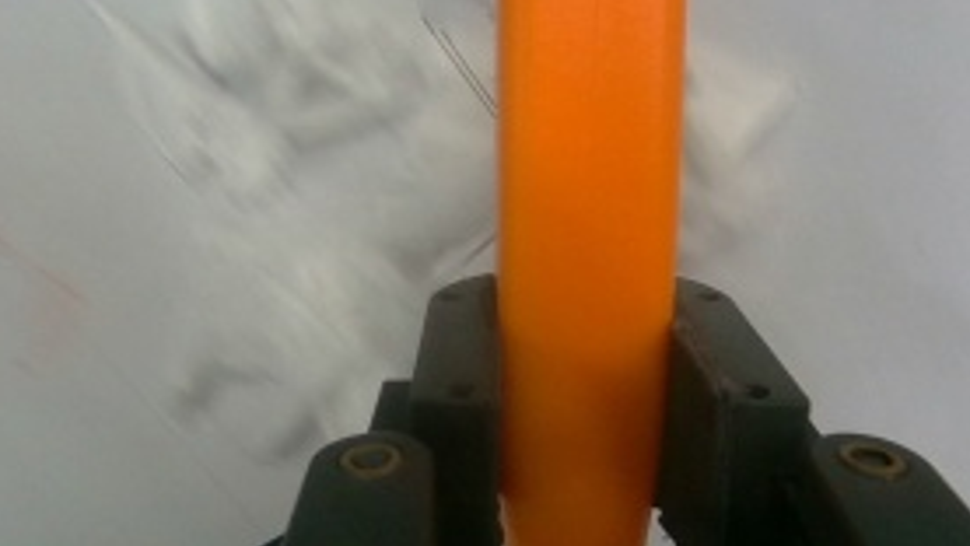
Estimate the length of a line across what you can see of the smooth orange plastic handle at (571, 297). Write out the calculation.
Actual size ≈ 2.0 cm
Edge pixels: (502, 297), (670, 297)
Size in the image = 670 − 502 = 168 px
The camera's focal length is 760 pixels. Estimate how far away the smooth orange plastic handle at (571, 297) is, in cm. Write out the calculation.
Distance from the camera = focal length × actual size / size in the image = 760 × 2.0 / 168 = 9.0 cm
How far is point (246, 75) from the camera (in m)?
0.203
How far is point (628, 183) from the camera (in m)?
0.088
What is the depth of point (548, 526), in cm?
9.5
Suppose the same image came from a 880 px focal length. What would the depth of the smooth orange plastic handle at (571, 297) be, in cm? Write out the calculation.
Distance from the camera = focal length × actual size / size in the image = 880 × 2.0 / 168 = 10.5 cm
